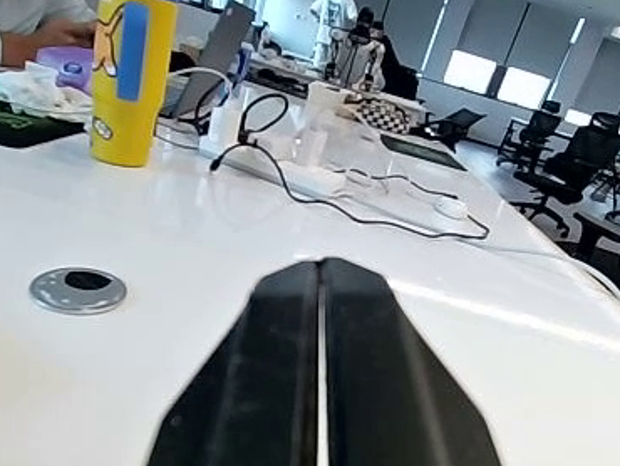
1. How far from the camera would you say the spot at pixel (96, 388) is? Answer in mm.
259
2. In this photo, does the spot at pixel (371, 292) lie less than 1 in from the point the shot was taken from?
No.
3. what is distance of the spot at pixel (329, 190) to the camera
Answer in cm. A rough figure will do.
75
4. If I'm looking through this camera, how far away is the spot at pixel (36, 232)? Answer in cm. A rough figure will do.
40
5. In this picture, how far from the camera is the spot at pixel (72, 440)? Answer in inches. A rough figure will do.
9
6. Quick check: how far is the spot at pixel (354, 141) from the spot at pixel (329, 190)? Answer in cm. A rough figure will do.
68
